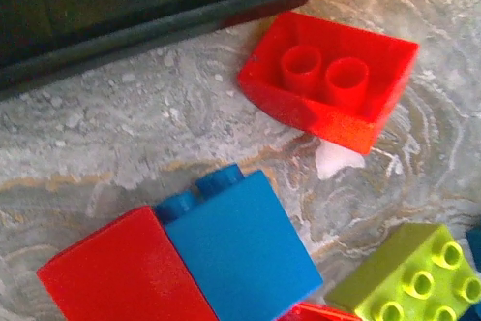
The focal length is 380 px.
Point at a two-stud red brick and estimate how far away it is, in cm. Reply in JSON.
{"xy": [326, 78], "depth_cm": 12.1}
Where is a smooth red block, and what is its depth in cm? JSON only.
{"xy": [128, 291], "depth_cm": 9.6}
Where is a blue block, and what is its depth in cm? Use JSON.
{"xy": [243, 251], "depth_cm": 10.5}
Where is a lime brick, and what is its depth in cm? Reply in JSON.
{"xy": [408, 287], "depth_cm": 12.9}
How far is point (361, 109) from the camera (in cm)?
11.7
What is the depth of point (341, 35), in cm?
12.6
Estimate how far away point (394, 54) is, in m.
0.118
